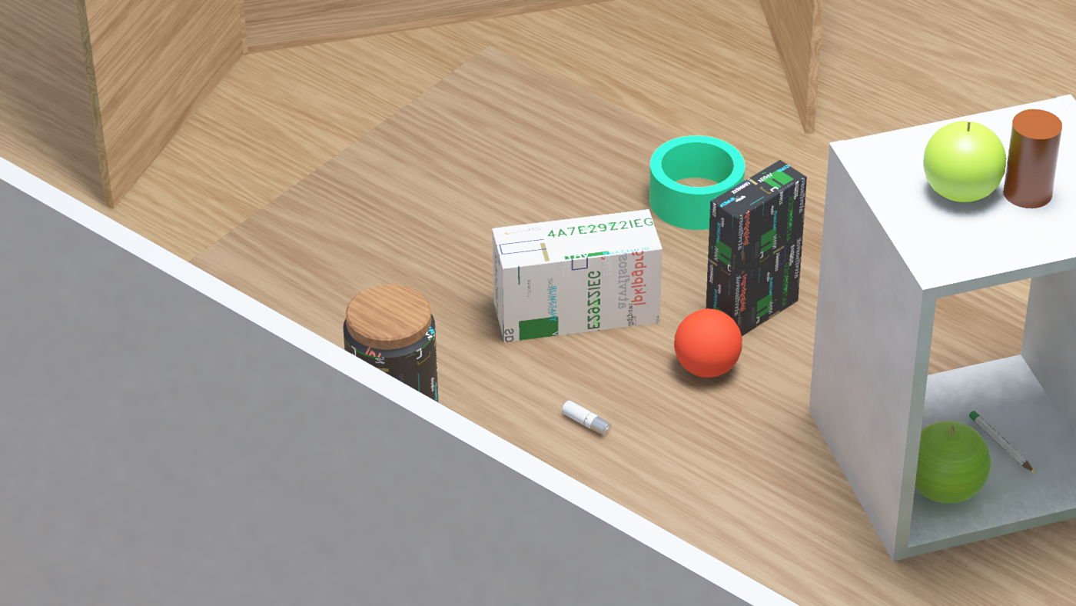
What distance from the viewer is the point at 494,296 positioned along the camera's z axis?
2805 millimetres

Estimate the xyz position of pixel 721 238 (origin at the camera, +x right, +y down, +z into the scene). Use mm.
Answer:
(177, -62, 2697)

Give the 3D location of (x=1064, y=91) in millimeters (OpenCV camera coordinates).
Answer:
(793, -318, 4197)

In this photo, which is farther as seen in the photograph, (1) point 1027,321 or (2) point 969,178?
(1) point 1027,321

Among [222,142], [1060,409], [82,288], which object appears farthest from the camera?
[222,142]

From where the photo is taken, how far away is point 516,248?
2.729 m

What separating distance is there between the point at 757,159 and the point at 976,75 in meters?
0.400

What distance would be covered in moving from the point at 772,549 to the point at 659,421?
0.196 m

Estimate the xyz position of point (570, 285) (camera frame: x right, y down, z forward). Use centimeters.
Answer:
(3.2, -1.7, 273.7)

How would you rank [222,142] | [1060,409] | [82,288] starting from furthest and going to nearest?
[222,142]
[1060,409]
[82,288]

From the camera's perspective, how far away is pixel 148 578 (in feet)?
8.417

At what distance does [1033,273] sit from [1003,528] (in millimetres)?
310

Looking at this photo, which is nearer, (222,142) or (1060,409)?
(1060,409)

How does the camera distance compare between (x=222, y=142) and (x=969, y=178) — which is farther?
(x=222, y=142)

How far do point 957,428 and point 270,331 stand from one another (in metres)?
0.697

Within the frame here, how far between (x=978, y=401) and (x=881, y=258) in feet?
1.078

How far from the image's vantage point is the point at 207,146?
4.112 m

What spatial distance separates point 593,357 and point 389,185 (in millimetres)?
347

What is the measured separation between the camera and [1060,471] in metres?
2.610

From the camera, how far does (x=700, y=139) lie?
9.644 feet

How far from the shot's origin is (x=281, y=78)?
4.237 metres

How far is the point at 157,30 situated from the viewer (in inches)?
156.90

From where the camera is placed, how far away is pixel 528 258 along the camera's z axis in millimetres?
2717
